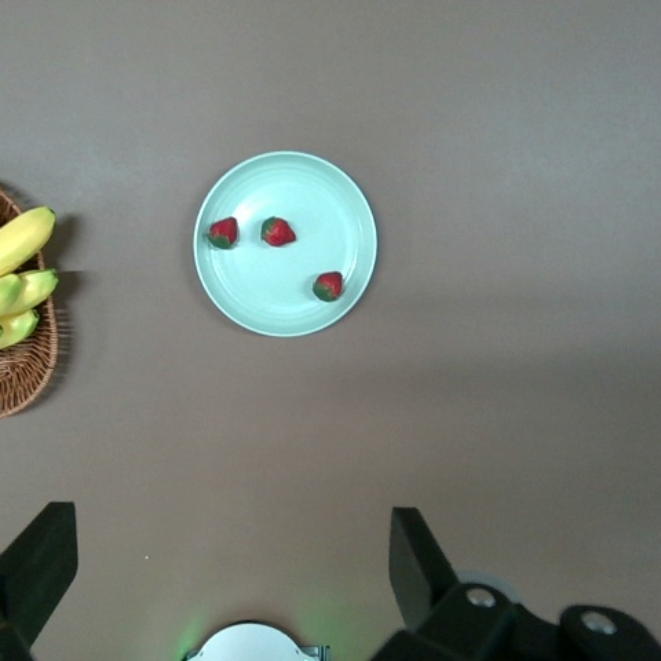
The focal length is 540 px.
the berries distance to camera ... 57 cm
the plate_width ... 20 cm
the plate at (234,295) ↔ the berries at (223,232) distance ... 7 cm
